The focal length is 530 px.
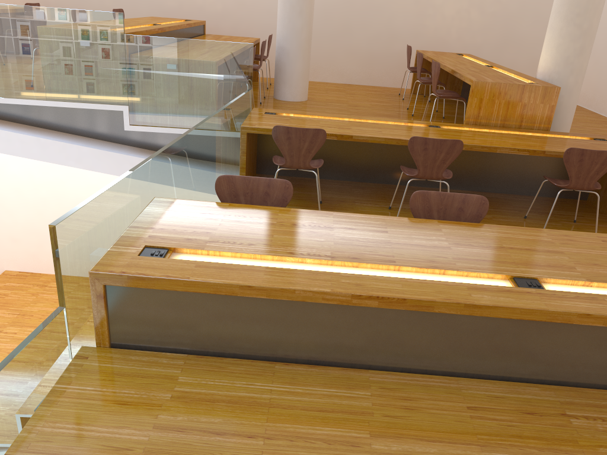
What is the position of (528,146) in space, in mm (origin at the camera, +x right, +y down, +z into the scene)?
(1735, -624, 4054)

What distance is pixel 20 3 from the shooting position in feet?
25.9

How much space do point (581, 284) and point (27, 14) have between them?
14.9 ft

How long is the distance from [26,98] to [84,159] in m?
0.69

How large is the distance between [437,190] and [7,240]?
8.08 meters

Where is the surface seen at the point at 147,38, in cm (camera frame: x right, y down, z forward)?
(-132, -160, 445)

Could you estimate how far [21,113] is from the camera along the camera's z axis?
489 centimetres

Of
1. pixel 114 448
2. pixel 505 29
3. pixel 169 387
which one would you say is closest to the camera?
pixel 114 448

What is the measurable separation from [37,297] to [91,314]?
310 inches

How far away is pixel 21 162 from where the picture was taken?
8890mm

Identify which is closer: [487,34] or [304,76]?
[304,76]

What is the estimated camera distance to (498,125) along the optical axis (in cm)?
470

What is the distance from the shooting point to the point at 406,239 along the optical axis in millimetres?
2261

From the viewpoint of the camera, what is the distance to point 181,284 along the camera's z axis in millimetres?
1823

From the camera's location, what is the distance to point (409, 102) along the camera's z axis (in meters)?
6.41

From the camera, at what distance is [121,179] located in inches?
87.4

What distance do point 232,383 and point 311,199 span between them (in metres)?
2.69

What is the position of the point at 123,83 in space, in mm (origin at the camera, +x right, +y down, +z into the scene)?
(-1572, -1256, 4594)

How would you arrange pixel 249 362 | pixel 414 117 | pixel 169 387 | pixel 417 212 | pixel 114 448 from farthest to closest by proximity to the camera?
pixel 414 117
pixel 417 212
pixel 249 362
pixel 169 387
pixel 114 448

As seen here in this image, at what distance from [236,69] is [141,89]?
86cm

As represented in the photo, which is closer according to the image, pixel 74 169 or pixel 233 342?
pixel 233 342

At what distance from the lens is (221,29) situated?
7920 millimetres
